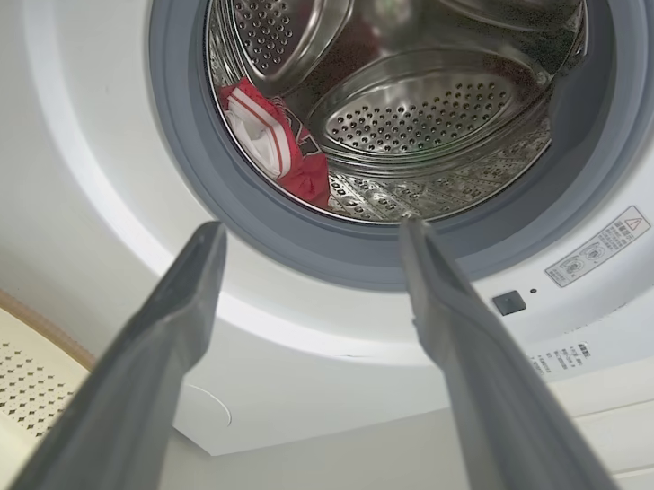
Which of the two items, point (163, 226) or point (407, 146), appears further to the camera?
point (407, 146)

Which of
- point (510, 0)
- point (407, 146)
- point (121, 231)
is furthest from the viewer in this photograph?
point (407, 146)

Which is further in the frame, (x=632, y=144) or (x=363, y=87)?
(x=363, y=87)

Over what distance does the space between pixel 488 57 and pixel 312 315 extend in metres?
0.463

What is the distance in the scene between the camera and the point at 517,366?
6.9 centimetres

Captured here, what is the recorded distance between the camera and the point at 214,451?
2.012 feet

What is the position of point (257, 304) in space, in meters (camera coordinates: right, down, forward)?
(-0.068, 0.058, 0.438)

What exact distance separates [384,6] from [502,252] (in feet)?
1.359

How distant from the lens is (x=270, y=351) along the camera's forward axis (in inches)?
17.71

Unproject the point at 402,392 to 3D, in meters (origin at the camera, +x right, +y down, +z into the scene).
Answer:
(0.076, 0.148, 0.460)

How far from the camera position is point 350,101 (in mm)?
693

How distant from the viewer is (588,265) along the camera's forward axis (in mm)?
355

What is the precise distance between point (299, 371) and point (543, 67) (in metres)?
0.540

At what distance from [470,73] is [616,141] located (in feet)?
1.341

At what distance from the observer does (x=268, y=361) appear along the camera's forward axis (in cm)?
46.1

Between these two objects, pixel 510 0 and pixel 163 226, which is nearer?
pixel 163 226

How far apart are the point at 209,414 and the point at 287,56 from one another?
50.9 centimetres

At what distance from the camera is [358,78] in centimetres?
66.4

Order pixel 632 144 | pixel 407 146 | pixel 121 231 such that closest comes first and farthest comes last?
1. pixel 632 144
2. pixel 121 231
3. pixel 407 146

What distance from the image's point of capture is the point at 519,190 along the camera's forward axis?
37.4 cm

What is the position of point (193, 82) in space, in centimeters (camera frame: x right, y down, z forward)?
(-10.0, -12.3, 32.4)

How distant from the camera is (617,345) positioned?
0.377 metres

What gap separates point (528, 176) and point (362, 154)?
1.331 feet
